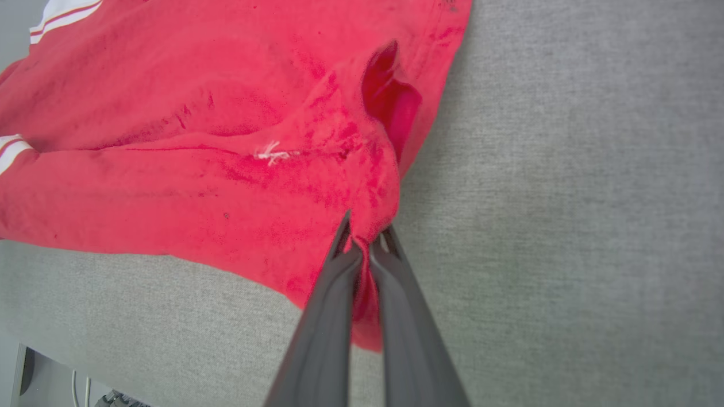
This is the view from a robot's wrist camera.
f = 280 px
(1) For the surface at (x=509, y=356) and the surface at (x=330, y=26), whose distance to the camera is larger?
Solution: the surface at (x=330, y=26)
(2) How distant is the surface at (x=61, y=169) from the surface at (x=280, y=119) in m? No need to be exact.
Solution: 0.19 meters
(3) From where this photo was taken, how far away is the surface at (x=452, y=62) in m? No need to be exact.
Solution: 0.14 meters
